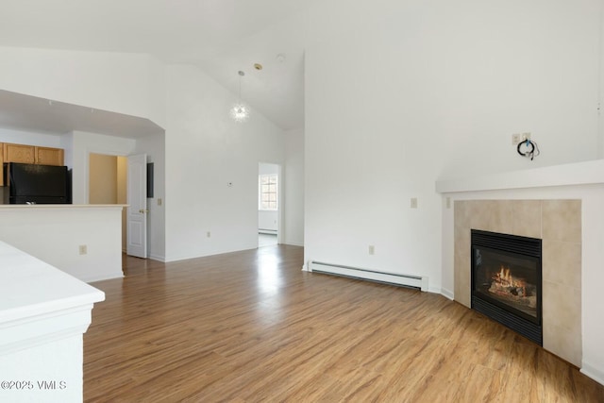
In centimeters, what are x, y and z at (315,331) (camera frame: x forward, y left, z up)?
(278, -12, -115)

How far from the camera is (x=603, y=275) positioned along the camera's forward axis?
2043mm

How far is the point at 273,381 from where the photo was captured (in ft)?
6.63

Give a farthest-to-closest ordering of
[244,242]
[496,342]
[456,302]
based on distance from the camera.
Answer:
[244,242] → [456,302] → [496,342]

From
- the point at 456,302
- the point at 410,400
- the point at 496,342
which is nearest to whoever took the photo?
the point at 410,400

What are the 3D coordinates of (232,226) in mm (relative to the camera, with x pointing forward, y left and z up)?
(7117, 1568, -555)

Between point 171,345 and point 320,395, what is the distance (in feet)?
4.31

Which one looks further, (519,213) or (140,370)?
(519,213)

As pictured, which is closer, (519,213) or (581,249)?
(581,249)

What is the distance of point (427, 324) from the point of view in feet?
9.74

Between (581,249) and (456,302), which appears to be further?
(456,302)

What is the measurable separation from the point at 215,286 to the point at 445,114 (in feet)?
12.2

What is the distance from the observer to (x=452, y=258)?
12.2 ft

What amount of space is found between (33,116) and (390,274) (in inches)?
237

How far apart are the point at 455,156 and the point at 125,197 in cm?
717

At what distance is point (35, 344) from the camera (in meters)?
0.63

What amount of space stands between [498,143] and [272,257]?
173 inches

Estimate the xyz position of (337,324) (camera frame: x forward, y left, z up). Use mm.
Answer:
(2957, -332, -1152)

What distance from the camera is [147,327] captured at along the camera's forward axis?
288cm

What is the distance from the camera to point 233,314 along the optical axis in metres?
3.19

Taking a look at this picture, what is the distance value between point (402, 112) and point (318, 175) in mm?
1582

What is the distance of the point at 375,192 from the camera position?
4492mm

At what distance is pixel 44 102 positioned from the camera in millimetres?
4301
